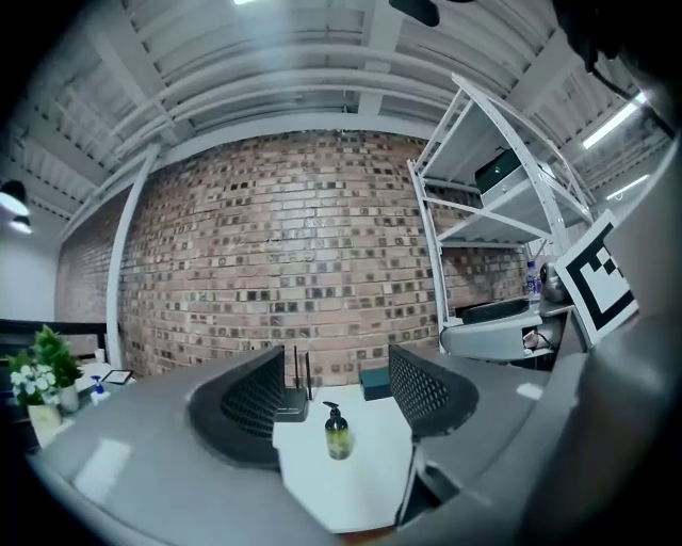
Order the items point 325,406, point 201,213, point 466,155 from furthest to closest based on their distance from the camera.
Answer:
1. point 201,213
2. point 466,155
3. point 325,406

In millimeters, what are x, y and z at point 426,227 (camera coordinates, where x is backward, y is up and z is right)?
(-794, 228, 462)

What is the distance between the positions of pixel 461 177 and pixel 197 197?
174.9 cm

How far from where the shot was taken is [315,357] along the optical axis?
2.250 ft

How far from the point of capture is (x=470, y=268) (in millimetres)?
821

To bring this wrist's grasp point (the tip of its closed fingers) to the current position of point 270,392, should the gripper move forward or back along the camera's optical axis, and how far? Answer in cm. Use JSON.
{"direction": "back", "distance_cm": 4.4}

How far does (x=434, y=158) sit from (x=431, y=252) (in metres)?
0.527

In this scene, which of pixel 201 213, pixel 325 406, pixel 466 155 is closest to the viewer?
pixel 325 406

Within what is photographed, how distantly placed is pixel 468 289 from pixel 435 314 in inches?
11.01

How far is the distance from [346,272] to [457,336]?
658 mm

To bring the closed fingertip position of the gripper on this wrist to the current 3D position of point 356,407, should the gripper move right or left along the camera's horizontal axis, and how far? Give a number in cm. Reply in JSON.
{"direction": "right", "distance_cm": 4.9}

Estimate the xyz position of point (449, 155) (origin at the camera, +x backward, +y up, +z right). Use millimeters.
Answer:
(-666, 623, 586)

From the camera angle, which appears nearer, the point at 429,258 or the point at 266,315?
the point at 266,315

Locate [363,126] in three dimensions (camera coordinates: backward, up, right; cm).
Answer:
(-98.5, 109.9, 17.5)

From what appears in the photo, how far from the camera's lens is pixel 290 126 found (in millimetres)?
947

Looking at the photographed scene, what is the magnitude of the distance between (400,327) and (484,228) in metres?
0.637

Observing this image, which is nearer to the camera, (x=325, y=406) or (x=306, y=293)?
(x=325, y=406)

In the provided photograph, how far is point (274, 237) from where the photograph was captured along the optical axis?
786 millimetres

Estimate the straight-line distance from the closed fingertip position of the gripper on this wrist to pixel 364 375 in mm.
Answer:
673

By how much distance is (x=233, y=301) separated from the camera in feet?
2.334

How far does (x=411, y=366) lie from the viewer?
0.067 m

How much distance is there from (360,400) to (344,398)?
68mm

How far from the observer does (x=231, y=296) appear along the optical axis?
28.13 inches

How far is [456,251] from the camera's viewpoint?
2.735 ft

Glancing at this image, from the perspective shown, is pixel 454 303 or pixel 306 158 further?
pixel 306 158

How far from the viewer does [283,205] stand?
2.703 ft

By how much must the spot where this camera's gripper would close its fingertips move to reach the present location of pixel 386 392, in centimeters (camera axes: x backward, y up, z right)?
(-42.7, -43.6, 17.2)
